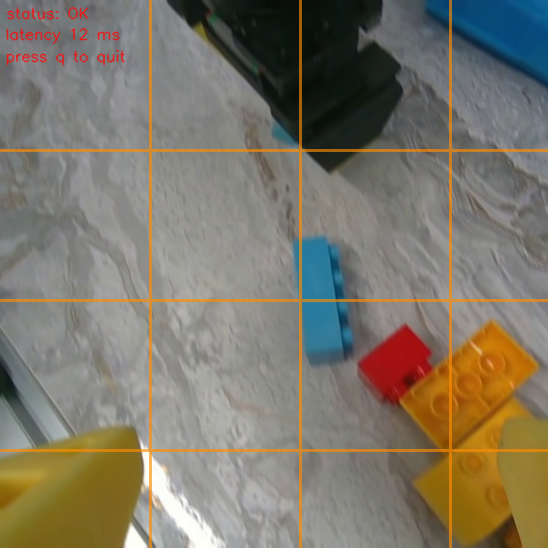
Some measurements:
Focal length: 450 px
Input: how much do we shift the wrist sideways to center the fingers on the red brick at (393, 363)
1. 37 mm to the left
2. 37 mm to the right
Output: 2
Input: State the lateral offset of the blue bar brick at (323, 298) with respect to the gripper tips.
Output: 4 mm to the right
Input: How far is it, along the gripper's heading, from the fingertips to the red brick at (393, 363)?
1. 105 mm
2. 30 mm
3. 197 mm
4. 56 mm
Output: 1
